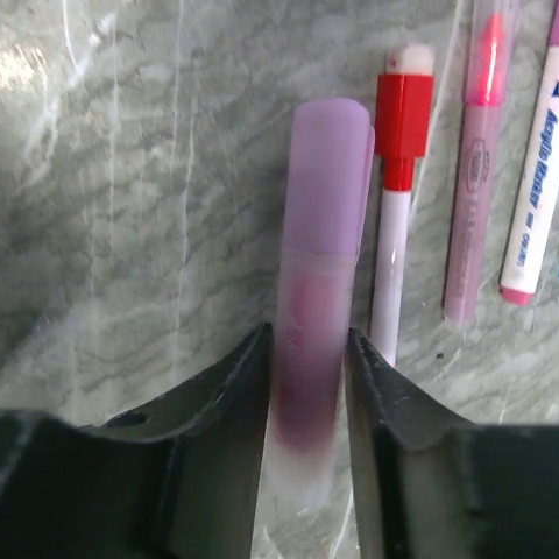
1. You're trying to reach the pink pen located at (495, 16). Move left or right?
Right.
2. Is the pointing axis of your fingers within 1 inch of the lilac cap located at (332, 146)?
Nope.
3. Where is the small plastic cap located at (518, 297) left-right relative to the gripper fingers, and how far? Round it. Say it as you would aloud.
Three inches right.
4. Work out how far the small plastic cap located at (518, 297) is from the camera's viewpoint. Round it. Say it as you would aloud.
Seven inches.
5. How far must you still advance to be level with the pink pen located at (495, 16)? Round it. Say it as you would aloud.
Three inches.
